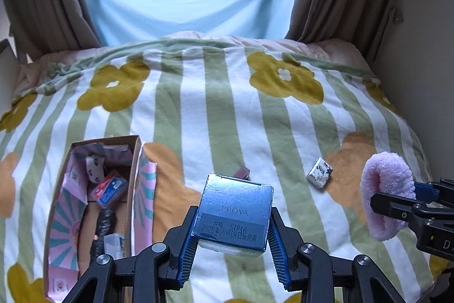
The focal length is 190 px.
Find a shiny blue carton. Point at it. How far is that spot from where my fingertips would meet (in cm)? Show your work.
Where the fingertips would meet: at (232, 222), depth ≈ 13.1 cm
Shiny blue carton: at (232, 219), depth ≈ 10.0 cm
Forward = object depth - fingertip depth = 10.0 - 13.1 = -3.1 cm
Right of the fingertips ≈ 0.0 cm
Down from the fingertips ≈ -1.0 cm
Total distance = √(forward² + right² + down²) = √((-3.1)² + 0.0² + (-1.0)²) = 3.3 cm
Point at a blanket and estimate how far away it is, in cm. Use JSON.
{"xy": [208, 107], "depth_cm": 48.2}
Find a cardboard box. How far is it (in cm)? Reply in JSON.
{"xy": [74, 211], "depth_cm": 28.9}
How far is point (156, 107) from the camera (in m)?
0.471
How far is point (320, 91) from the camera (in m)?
0.497
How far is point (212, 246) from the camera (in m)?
0.099
